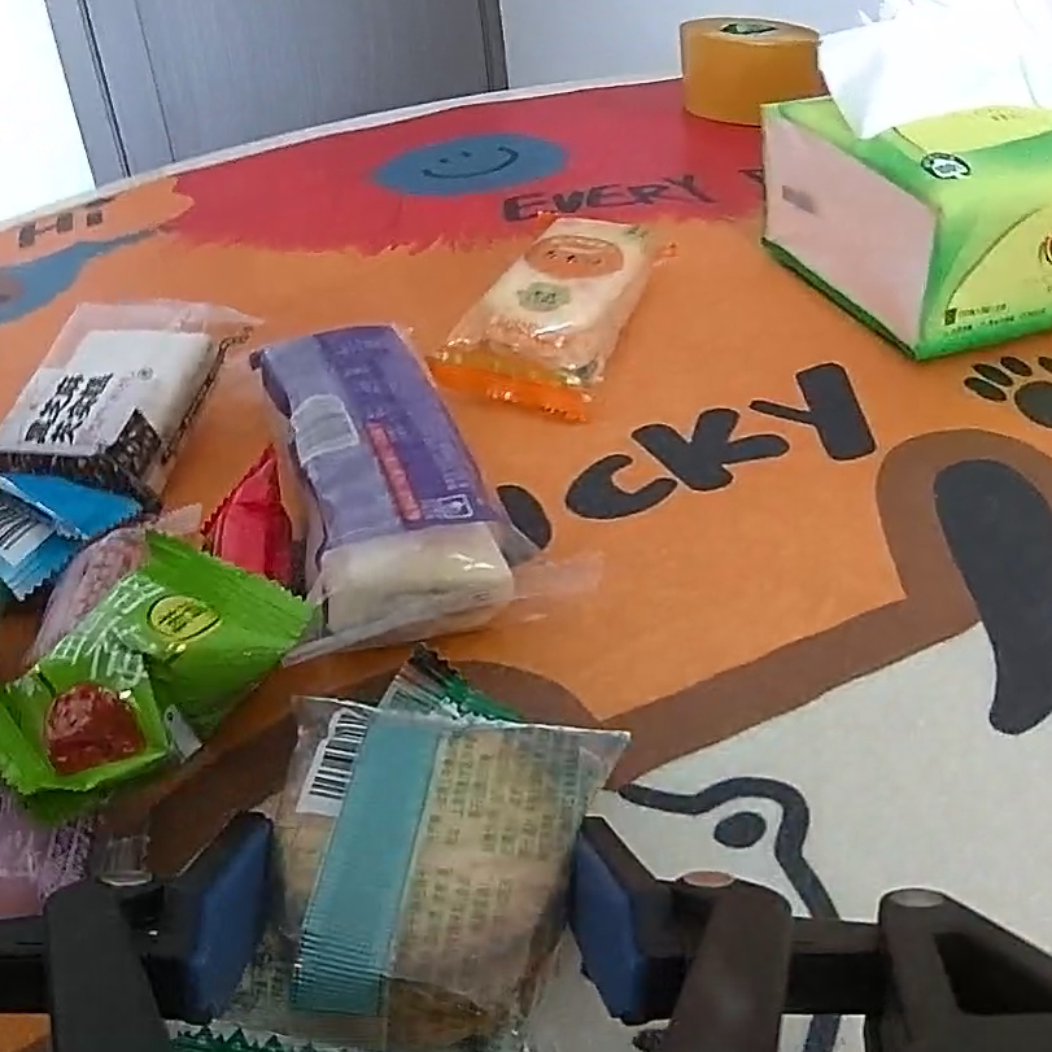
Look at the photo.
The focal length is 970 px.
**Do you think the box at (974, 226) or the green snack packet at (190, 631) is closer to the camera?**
the green snack packet

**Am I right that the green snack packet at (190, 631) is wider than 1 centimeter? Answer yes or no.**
yes

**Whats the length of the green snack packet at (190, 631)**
5.9 centimeters

